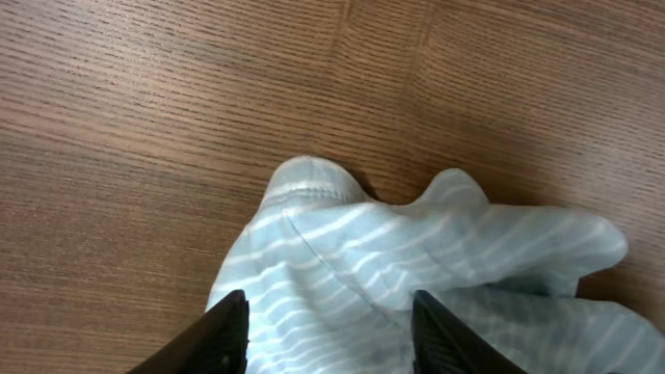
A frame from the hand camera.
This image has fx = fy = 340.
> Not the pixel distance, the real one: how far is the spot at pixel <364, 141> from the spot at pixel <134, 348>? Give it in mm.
154 millimeters.
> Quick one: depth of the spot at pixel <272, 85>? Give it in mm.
149 millimeters.
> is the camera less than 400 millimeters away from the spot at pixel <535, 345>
Yes.
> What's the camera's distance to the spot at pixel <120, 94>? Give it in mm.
143 millimeters.
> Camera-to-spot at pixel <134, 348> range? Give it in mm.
167 millimeters.
